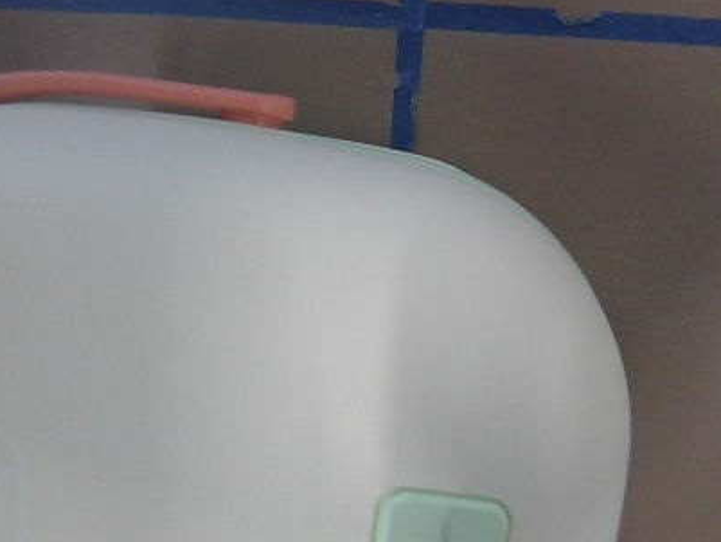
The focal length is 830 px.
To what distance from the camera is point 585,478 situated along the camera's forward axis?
15.9cm

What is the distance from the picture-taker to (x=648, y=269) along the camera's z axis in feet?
1.066

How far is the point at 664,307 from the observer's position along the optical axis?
32.7cm

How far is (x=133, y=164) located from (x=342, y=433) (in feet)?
0.211

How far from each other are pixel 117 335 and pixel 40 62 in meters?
0.215

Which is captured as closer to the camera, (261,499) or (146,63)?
(261,499)

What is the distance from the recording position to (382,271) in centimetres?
15.3

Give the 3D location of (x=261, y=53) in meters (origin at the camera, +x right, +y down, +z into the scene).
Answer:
(-0.038, -0.083, 0.325)

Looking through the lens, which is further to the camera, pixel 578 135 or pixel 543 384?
pixel 578 135

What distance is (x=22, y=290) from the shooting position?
159mm

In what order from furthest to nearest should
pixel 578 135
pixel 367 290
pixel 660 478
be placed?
pixel 660 478 → pixel 578 135 → pixel 367 290

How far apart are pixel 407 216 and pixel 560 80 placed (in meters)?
0.184

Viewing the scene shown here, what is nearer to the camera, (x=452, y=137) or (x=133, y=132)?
(x=133, y=132)

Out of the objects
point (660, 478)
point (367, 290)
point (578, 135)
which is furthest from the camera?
point (660, 478)

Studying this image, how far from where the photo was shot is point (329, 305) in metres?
0.153

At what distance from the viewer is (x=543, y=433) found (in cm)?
15.6

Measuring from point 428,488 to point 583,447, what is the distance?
1.24 inches

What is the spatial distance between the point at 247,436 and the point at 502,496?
5.0 cm

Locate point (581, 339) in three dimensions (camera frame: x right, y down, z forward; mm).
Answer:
(43, 13, 161)

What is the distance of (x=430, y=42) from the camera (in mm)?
318

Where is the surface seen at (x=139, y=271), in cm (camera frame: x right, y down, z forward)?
(-4.1, 0.0, 15.7)

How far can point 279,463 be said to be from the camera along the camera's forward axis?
6.18 inches
